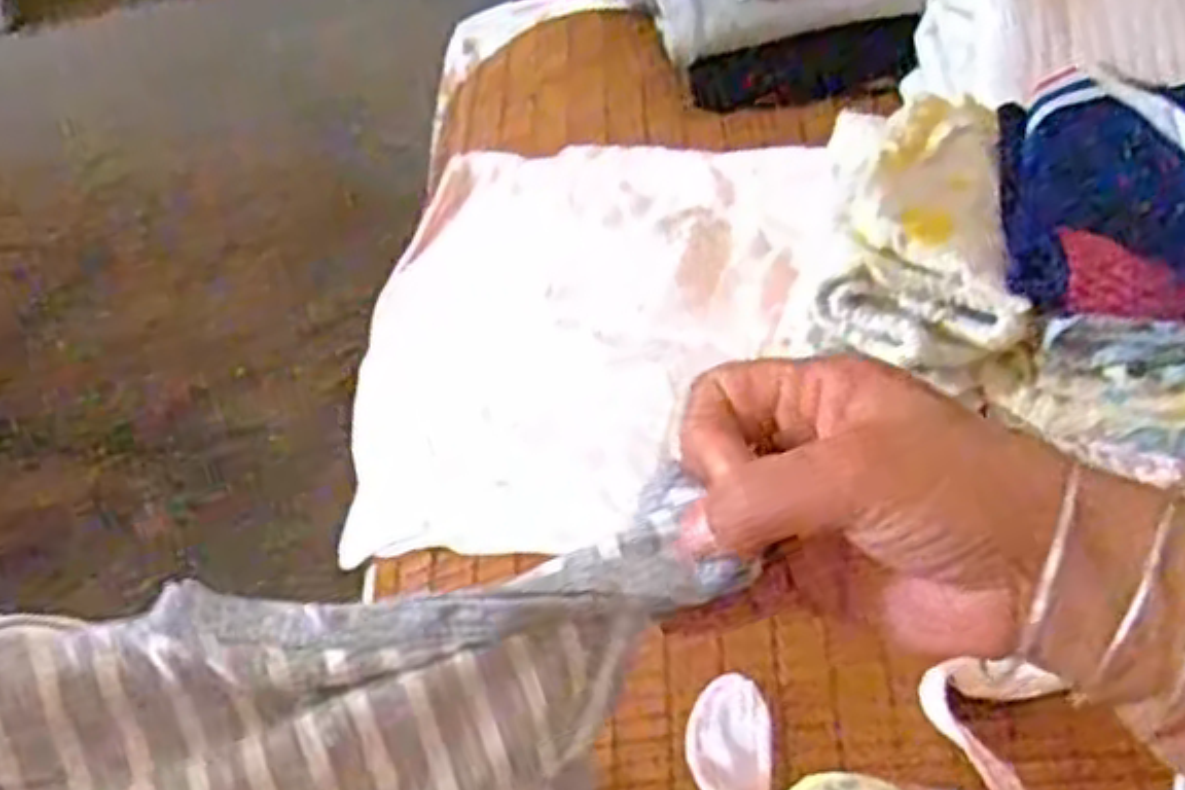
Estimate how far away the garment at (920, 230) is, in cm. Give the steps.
Opposite edges: (943, 98), (944, 392)
True span ≈ 16.8 cm
Apparent span = sqrt((944 - 943)^2 + (392 - 98)^2) = 294 px
Focal length ≈ 1330 px
Distance from the camera = focal length * true span / apparent span = 1330 * 16.8 / 294 = 76.0 cm
